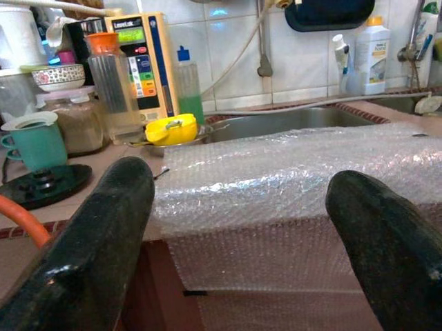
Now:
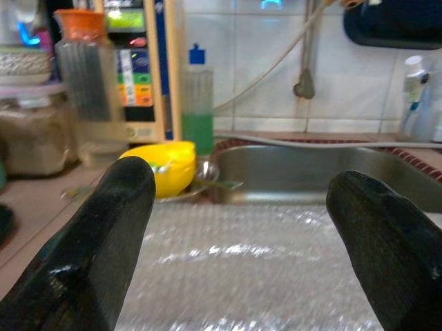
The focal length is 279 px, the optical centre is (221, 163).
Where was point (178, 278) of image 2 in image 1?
[203, 171]
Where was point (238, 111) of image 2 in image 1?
[218, 94]
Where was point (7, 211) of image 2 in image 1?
[82, 167]
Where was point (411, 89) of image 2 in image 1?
[341, 59]
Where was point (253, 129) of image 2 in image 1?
[232, 107]
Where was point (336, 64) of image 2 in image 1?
[286, 48]
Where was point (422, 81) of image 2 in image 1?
[345, 52]
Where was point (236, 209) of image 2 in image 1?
[228, 142]
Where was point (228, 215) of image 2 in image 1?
[224, 145]
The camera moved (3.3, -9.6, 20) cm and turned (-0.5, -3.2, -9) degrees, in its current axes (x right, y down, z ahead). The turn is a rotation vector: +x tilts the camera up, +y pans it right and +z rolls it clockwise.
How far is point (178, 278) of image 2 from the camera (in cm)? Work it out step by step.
Match in image 1: (203, 171)
Lens distortion: small
Corrected for the turn = (203, 171) rotated by (0.5, 3.2, 9) degrees = (218, 167)
Disparity in y = 167 − 278 = -111 px
Pixels from centre = 167 − 163 = 4 px
Depth = (focal length × move down − pixels from centre × move ahead) ÷ disparity = (279 × (-9.6) − 4 × 20) ÷ (-111) = (-2678.4 − 80) ÷ (-111) = -2758.4 ÷ (-111) = 24.9 cm
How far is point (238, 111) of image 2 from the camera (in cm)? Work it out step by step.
Match in image 1: (218, 94)
Lens distortion: small
Corrected for the turn = (218, 94) rotated by (0.5, 3.2, 9) degrees = (245, 93)
Disparity in y = 93 − 111 = -18 px
Pixels from centre = 93 − 163 = -70 px
Depth = (focal length × move down − pixels from centre × move ahead) ÷ disparity = (279 × (-9.6) − (-70) × 20) ÷ (-18) = (-2678.4 − (-1400)) ÷ (-18) = -1278.4 ÷ (-18) = 71.0 cm
